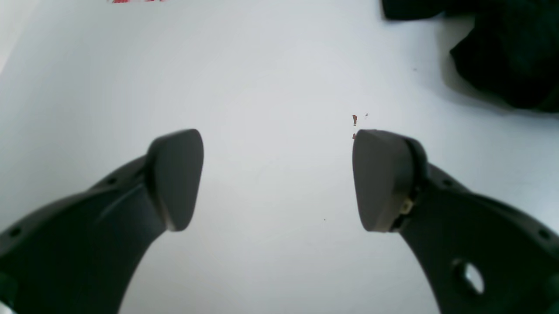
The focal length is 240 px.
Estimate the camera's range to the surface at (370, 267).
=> 167 mm.
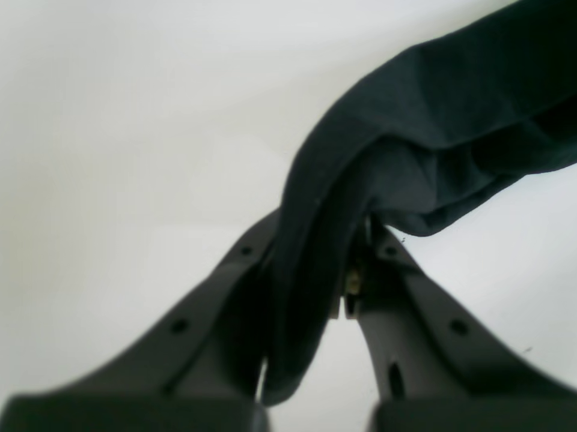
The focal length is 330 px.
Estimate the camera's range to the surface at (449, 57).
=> 166 mm.
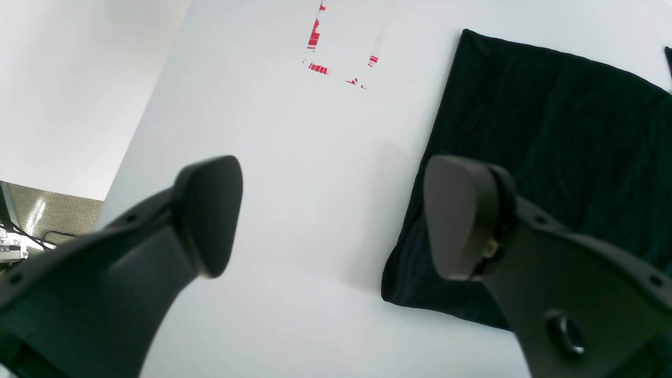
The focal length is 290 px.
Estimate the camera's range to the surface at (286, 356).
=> 277 mm.
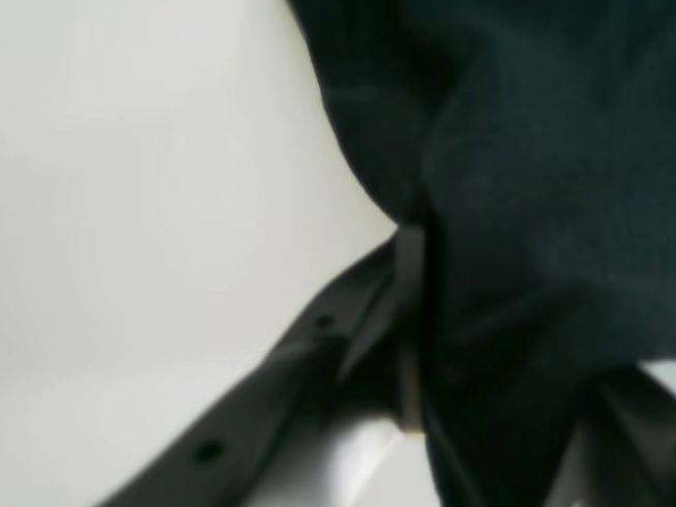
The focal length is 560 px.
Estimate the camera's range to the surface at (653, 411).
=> 65 mm.
